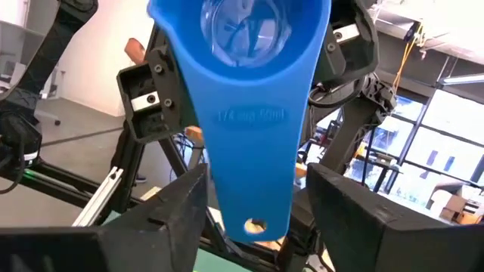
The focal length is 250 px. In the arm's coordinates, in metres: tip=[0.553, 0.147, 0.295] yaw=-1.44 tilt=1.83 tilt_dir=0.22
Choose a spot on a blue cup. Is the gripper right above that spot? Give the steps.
Blue cup: at (242, 91)
Going straight down, the gripper lands at: (249, 218)
Error right in the image ≈ -0.021 m
Error up in the image ≈ -0.035 m, ignoring height (the point only appears above the landing spot because of the viewpoint)
Image right, in the arm's axes = (cos(yaw), sin(yaw)) = (cos(-1.44), sin(-1.44)) = (0.130, -0.991)
Image up, in the arm's axes = (-sin(yaw), cos(yaw)) = (0.991, 0.130)
Move = error right × image right + error up × image up = -0.021 × (0.130, -0.991) + (-0.035) × (0.991, 0.130) = (-0.037, 0.016) m
Goal = tip + move = (0.553, 0.147) + (-0.037, 0.016) = (0.516, 0.163) m
Distance to move = √((-0.037)² + 0.016²) = 0.040 m
Lined up (within 0.02 m)? 0.040 ≥ 0.02, so no
